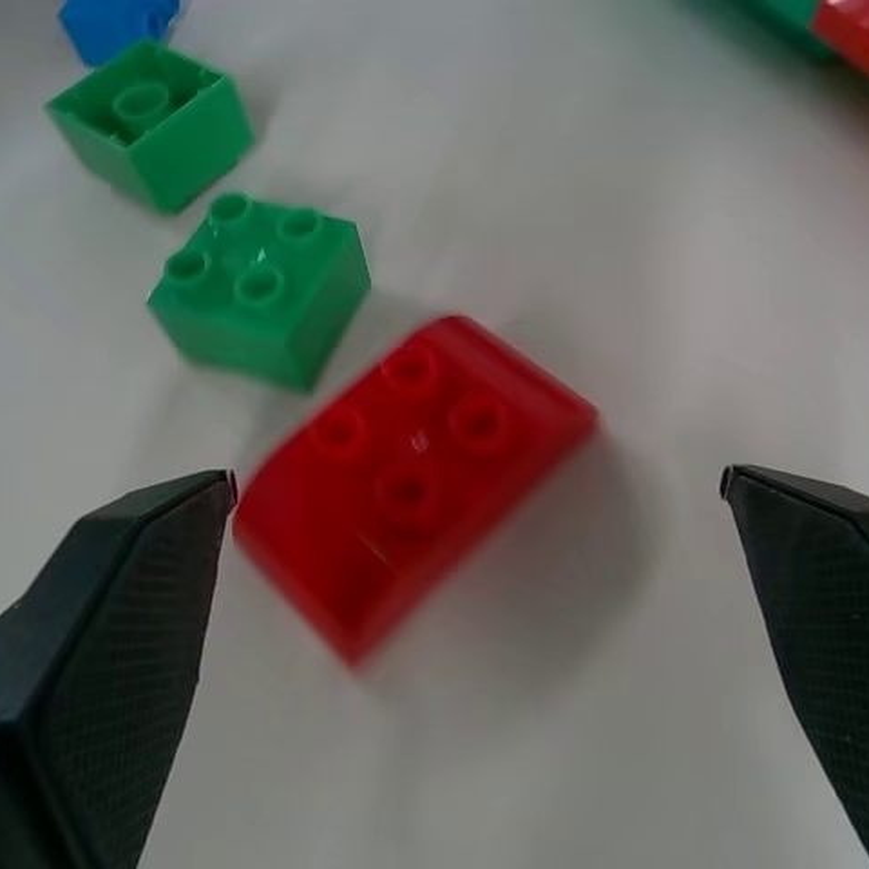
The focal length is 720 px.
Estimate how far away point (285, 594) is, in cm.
11.8
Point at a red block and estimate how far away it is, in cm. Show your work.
Location: (388, 487)
Endpoints: (283, 590), (521, 355)
Size in the image = sqrt((521 - 283)**2 + (590 - 355)**2) = 334 px
Real size ~ 5.8 cm
Depth = focal length * real size / size in the image = 720 * 5.8 / 334 = 12.5 cm
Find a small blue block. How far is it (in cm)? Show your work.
Location: (102, 28)
Endpoints: (67, 33), (165, 33)
Size in the image = 165 - 67 = 98 px
Real size ~ 2.6 cm
Depth = focal length * real size / size in the image = 720 * 2.6 / 98 = 19.1 cm
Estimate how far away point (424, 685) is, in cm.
11.2
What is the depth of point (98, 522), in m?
0.076
